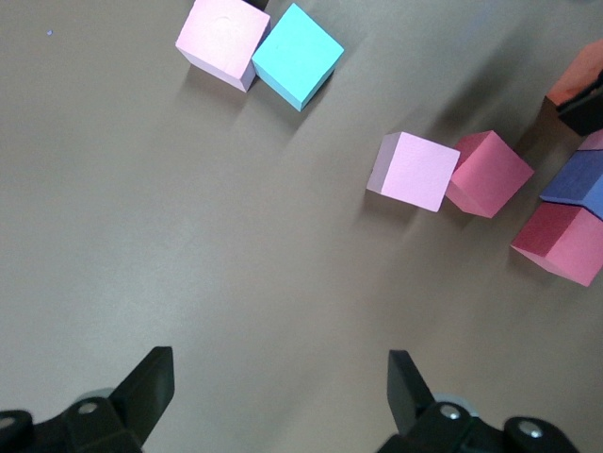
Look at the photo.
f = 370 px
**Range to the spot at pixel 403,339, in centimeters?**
43.4 centimetres

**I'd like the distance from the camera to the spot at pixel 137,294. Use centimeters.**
41.5 centimetres

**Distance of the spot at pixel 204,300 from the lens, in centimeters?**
41.9 centimetres

